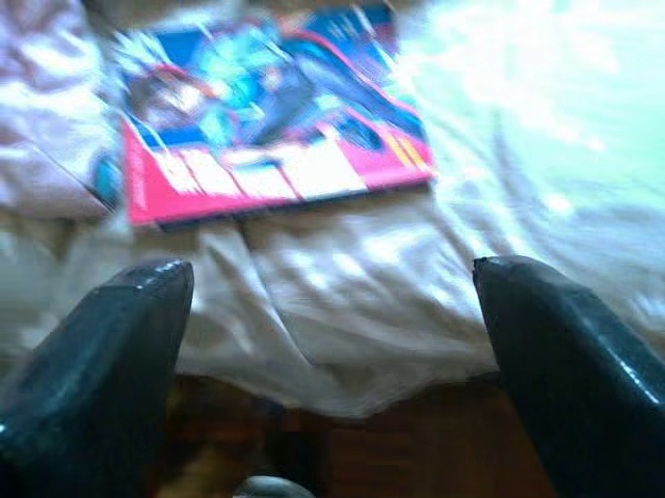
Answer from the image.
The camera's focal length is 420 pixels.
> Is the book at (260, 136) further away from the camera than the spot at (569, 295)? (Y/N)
Y.
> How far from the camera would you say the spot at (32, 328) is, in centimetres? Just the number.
30.1
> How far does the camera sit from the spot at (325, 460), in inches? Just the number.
35.2
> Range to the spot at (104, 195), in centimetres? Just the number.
28.9
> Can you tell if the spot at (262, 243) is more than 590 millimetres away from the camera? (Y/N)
N.
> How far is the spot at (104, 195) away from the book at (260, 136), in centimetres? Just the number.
11.7
